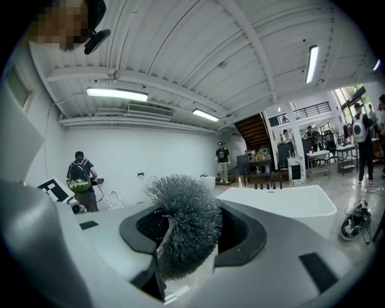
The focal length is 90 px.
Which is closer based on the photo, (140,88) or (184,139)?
(140,88)

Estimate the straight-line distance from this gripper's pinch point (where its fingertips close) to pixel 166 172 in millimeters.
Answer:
2915

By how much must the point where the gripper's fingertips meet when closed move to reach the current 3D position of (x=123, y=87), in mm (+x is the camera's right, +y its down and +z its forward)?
(-1421, -1425, 1229)

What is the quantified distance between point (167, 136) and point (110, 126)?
1758 mm

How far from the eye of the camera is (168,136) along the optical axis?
3.063m

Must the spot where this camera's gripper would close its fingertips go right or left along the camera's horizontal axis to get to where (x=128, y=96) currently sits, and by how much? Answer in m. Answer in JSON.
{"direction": "left", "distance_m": 1.171}

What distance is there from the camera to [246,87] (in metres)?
1.895

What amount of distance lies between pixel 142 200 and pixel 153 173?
869 mm

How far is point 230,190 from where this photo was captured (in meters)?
1.512

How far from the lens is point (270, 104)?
2425mm

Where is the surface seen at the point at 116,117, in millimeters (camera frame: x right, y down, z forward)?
(-1863, -892, 1727)

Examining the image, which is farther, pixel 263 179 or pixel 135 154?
pixel 263 179

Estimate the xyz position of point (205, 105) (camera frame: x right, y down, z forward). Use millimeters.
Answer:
(356, -1355, 2333)

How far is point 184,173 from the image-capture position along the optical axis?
10.684 feet

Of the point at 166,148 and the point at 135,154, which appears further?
the point at 166,148

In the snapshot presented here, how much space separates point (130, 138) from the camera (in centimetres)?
230.1

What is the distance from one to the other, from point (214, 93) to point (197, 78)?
70.2cm

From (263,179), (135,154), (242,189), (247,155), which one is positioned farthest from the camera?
(247,155)

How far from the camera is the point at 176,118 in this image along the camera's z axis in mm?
3022

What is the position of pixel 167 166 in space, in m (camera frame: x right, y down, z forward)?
(-0.857, 0.393, 2.884)

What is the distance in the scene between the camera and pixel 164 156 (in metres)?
2.875

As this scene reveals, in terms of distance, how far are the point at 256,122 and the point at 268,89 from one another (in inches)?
74.36

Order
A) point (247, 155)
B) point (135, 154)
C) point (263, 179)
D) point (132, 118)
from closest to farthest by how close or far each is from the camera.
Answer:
point (132, 118) < point (135, 154) < point (263, 179) < point (247, 155)

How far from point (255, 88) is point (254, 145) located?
3085 millimetres

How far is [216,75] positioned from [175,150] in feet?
8.214

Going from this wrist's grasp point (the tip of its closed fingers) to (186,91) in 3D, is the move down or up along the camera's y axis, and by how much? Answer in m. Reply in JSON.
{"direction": "up", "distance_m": 1.462}

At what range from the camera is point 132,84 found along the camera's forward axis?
1.337 meters
